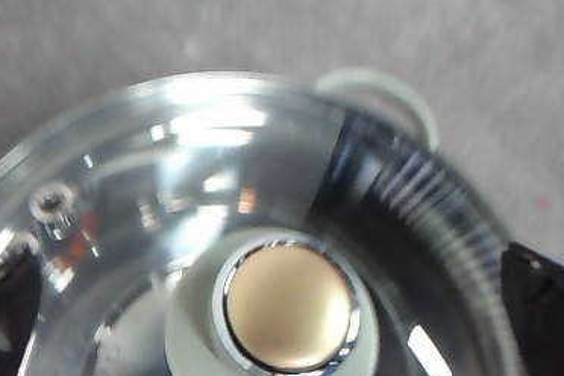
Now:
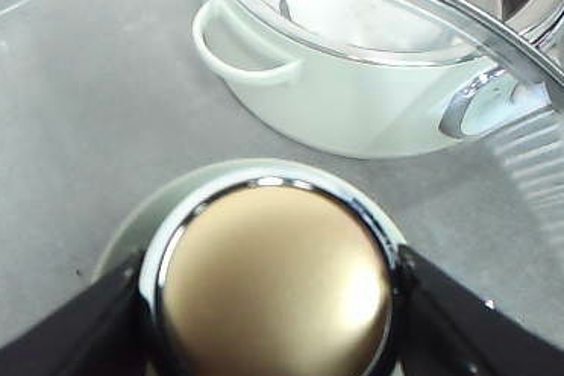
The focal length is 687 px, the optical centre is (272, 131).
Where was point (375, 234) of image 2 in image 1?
moved
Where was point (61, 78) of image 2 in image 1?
out of view
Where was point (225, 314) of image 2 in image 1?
moved
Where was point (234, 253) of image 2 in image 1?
moved
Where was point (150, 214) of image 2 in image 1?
moved
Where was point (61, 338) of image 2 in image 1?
on the gripper
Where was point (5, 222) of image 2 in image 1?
out of view
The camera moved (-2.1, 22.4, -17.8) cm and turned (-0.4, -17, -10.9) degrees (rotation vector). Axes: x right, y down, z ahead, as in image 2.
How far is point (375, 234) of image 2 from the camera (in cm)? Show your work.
Match in image 1: it moved, so can't triangulate
Estimated depth ≈ 11.3 cm
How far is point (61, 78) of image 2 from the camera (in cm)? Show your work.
Match in image 1: out of view, so can't triangulate
Estimated depth ≈ 49.7 cm
